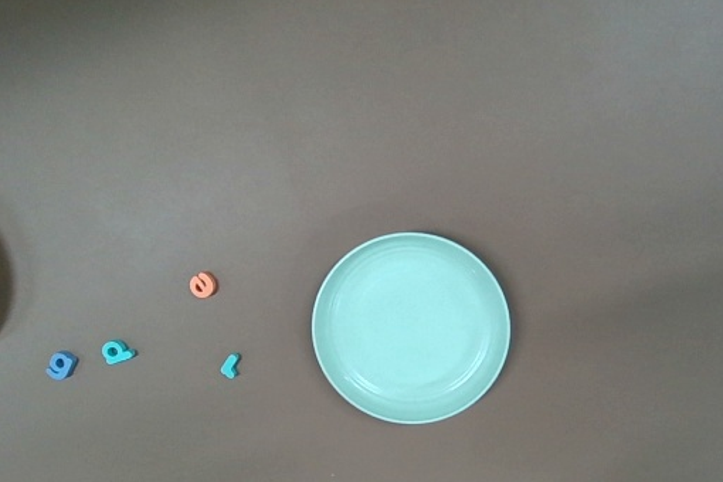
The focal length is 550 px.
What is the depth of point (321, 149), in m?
0.544
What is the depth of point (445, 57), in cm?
51.5
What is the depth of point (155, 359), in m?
0.608
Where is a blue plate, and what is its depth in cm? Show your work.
Position in the image: (410, 318)
Edges: (312, 328), (509, 328)
Size in the image = 509 - 312 = 197 px
Actual size ~ 19.8 cm
Distance from the camera = focal length * actual size / size in the image = 550 * 19.8 / 197 = 55.3 cm
